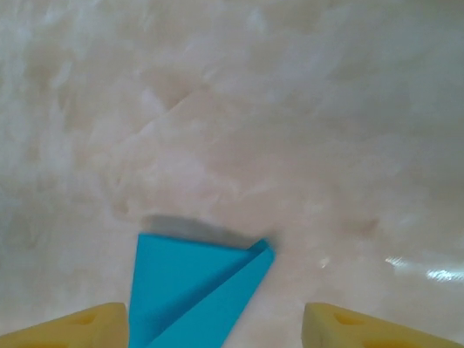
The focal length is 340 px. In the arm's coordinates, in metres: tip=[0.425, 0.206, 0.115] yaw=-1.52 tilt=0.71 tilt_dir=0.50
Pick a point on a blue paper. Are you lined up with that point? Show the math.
Blue paper: at (193, 288)
Where the gripper would land if lowered straight down: (281, 282)
Offset right in the picture ≈ -0.049 m
Offset up in the picture ≈ -0.004 m
Picture right, in the arm's axes = (cos(yaw), sin(yaw)) = (cos(-1.52), sin(-1.52)) = (0.051, -0.999)
Picture up, in the arm's axes = (-sin(yaw), cos(yaw)) = (0.999, 0.051)
Move = offset right · picture right + offset up · picture up = -0.049 · (0.051, -0.999) + (-0.004) · (0.999, 0.051) = (-0.006, 0.049) m
Goal = tip + move = (0.425, 0.206) + (-0.006, 0.049) = (0.419, 0.255) m
Distance to move = √((-0.006)² + 0.049²) = 0.049 m
Lined up (within 0.02 m)? 0.049 ≥ 0.02, so no
